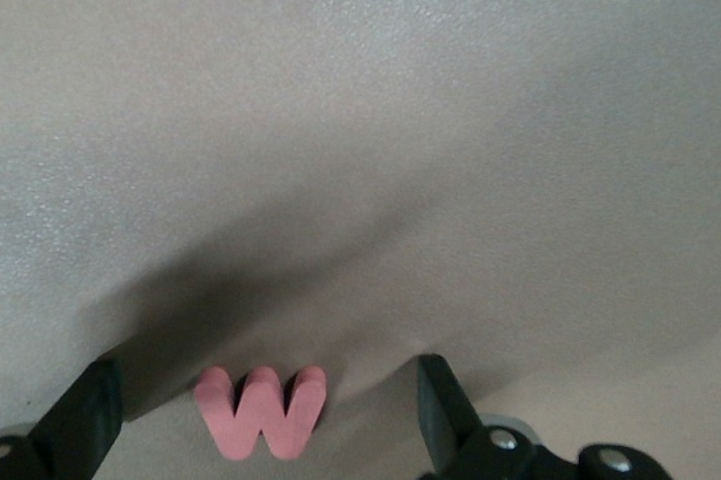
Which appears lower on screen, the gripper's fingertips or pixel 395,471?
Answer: Pixel 395,471
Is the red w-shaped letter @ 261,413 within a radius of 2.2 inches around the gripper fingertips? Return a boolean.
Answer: True
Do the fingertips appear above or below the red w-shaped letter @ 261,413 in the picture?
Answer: Above
